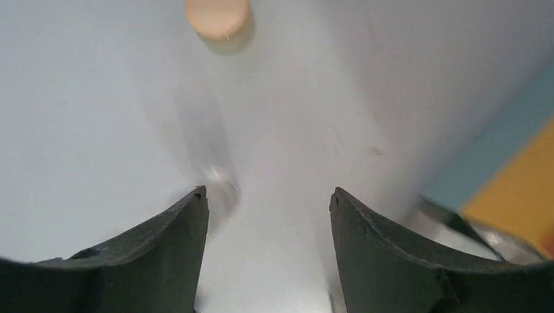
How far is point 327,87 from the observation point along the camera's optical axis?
0.300 meters

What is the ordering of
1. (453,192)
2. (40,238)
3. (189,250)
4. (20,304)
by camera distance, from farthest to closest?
1. (40,238)
2. (453,192)
3. (189,250)
4. (20,304)

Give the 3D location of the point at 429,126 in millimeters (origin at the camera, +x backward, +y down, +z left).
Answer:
(-297, -28, -145)

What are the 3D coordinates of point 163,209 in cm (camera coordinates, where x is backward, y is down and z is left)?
(-31.2, 5.3, 11.5)

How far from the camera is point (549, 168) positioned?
202 mm

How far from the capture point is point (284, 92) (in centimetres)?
30.2

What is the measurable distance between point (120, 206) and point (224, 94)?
0.157 metres

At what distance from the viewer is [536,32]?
0.289 metres

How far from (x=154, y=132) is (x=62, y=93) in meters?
0.106

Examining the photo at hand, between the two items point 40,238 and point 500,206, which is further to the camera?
point 40,238

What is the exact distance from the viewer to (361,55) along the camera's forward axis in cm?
29.7

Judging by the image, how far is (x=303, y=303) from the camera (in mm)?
310

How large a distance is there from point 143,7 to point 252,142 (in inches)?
6.83

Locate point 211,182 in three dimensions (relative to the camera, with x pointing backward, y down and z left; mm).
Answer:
(-309, 26, 65)

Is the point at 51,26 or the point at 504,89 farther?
the point at 51,26

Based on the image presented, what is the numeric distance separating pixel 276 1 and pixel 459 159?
9.13 inches

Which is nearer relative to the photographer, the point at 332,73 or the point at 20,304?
the point at 20,304

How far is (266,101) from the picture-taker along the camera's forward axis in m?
0.303

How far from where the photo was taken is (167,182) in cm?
31.1

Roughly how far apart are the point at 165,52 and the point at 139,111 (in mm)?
64

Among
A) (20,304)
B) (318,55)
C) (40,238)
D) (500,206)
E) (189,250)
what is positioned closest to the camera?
(20,304)

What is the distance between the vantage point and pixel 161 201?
1.025 feet

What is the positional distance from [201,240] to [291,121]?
0.191m
